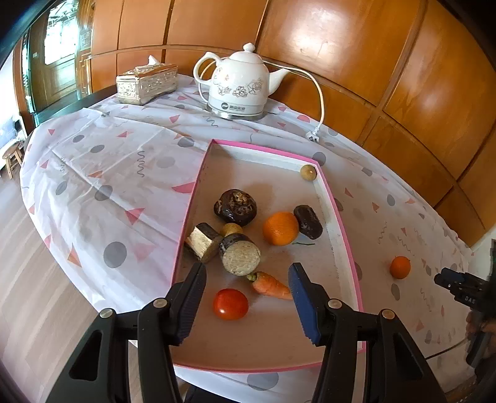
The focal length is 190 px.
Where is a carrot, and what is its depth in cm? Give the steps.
Location: (270, 284)
Endpoints: (265, 295), (274, 277)
Size in the image = √((274 - 265)² + (295 - 277)²) = 20 px
Actual size ≈ 1.8 cm
Distance from the camera = focal length × actual size / size in the image = 190 × 1.8 / 20 = 17.1 cm
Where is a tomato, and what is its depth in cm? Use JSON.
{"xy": [230, 304], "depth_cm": 14.6}
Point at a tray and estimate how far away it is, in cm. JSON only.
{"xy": [338, 236], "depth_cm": 22.6}
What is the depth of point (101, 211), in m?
0.191
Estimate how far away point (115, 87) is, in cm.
50.2
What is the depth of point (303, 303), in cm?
8.6
